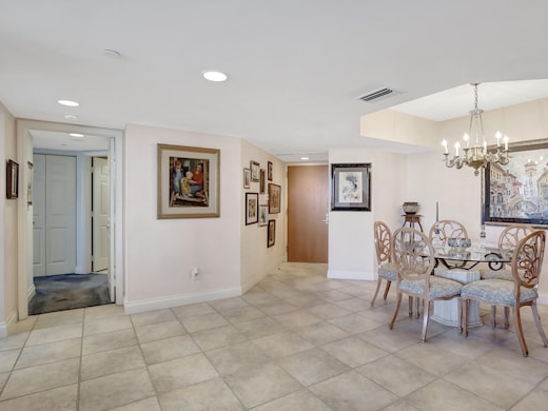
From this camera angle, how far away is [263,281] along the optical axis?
16.6 feet

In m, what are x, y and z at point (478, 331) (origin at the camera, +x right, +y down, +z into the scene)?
(1.99, 1.22, 3.07)

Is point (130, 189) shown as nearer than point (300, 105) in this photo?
No

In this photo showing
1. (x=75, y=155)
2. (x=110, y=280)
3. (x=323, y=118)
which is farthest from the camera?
(x=75, y=155)

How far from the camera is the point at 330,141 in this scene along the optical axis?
179 inches

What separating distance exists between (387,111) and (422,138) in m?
0.80

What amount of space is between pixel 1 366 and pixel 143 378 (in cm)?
117

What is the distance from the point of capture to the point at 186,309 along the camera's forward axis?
3791mm

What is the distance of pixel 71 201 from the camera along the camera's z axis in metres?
5.59

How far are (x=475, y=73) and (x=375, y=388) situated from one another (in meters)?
2.16

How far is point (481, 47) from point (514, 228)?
3.07 metres

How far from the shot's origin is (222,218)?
4.25 m

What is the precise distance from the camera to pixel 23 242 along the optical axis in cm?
354

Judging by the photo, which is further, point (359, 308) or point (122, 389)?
point (359, 308)

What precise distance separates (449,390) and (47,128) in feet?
14.5

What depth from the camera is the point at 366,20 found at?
1524mm

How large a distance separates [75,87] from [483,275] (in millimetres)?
4159

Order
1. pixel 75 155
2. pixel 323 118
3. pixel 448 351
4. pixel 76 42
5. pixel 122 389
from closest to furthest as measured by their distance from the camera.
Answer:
1. pixel 76 42
2. pixel 122 389
3. pixel 448 351
4. pixel 323 118
5. pixel 75 155

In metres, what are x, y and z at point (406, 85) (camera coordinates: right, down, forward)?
(0.95, -0.86, 2.32)

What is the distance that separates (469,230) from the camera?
4526mm

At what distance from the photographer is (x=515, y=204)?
159 inches

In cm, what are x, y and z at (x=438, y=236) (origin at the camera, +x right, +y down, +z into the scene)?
(222, 42, 429)

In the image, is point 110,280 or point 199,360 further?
point 110,280
